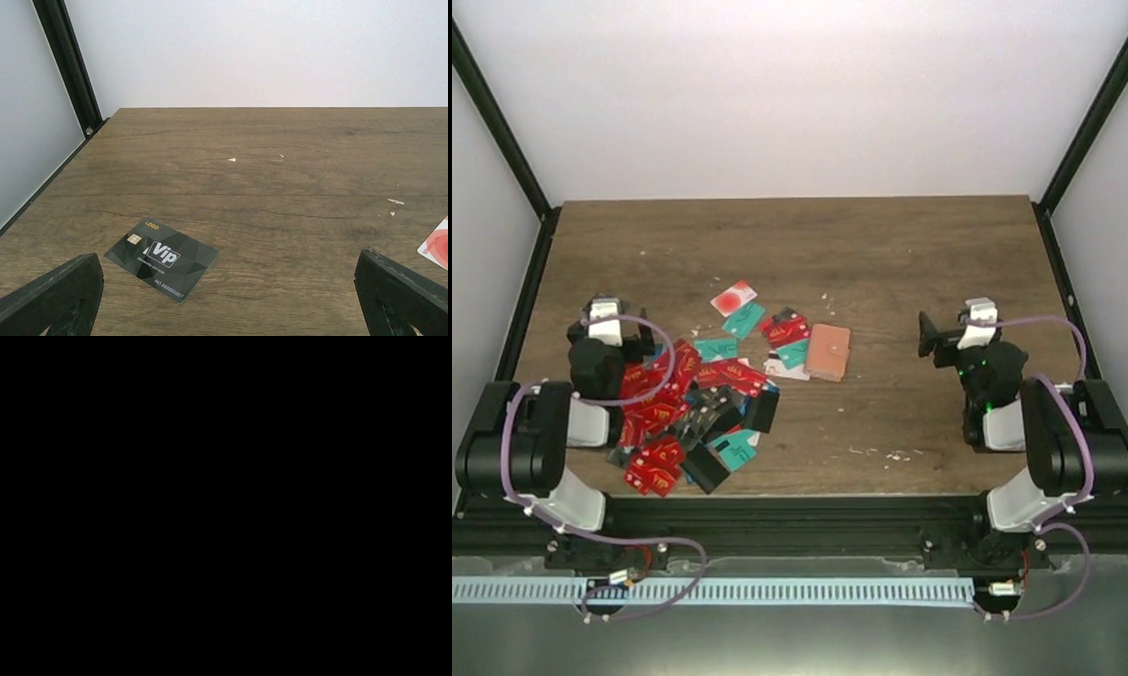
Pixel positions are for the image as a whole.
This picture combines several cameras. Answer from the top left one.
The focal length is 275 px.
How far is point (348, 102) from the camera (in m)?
0.468
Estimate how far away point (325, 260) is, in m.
0.225
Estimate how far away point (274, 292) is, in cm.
20.4
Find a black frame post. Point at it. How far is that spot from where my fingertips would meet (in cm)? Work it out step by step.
Where the fingertips would meet: pixel (228, 270), depth ≈ 9.5 cm
Black frame post: pixel (66, 63), depth ≈ 42.5 cm
Forward = object depth − fingertip depth = 42.5 − 9.5 = 33.0 cm
Right of the fingertips ≈ -25.2 cm
Down from the fingertips ≈ -20.3 cm
Distance = √(forward² + right² + down²) = √(33.0² + (-25.2)² + (-20.3)²) = 46.2 cm
